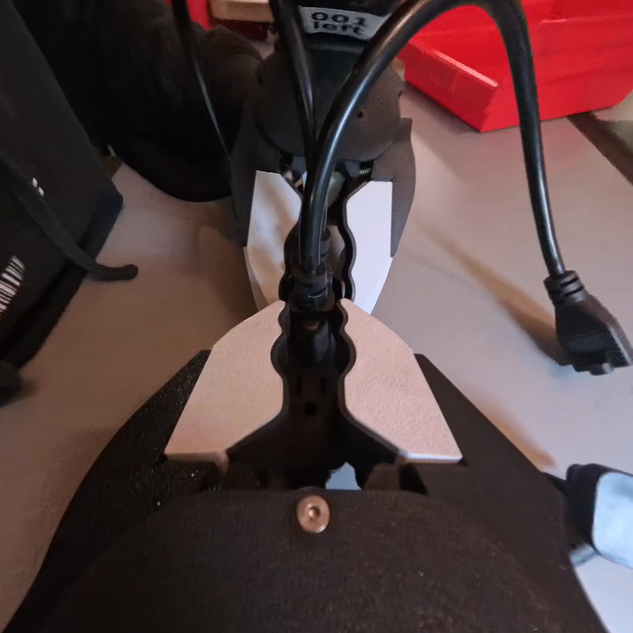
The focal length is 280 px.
range the surface at (603,374) to the surface at (591,624) = 183 mm
the surface at (543,117) camera depth = 381 mm
the surface at (531,217) depth (from camera) = 275 mm
nearer item, the surface at (157,58) vs the surface at (591,624) = The surface at (591,624)
